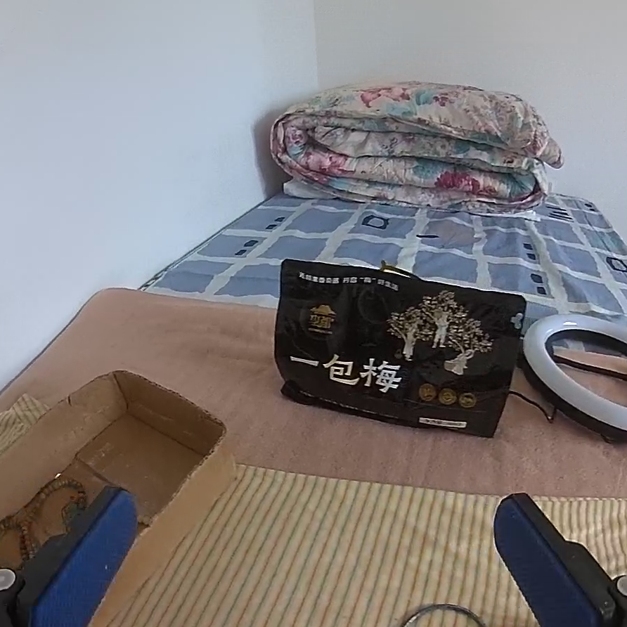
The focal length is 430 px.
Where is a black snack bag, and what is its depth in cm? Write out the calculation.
Location: (387, 346)
Edges: (276, 324), (513, 369)
Size in pixels = sqrt((513 - 276)**2 + (369 - 324)**2) = 241 px
Actual size ~ 23.2 cm
Distance from the camera = focal length * actual size / size in pixels = 430 * 23.2 / 241 = 41.4 cm
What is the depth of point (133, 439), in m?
0.411
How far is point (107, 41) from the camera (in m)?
0.503
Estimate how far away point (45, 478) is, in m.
0.361
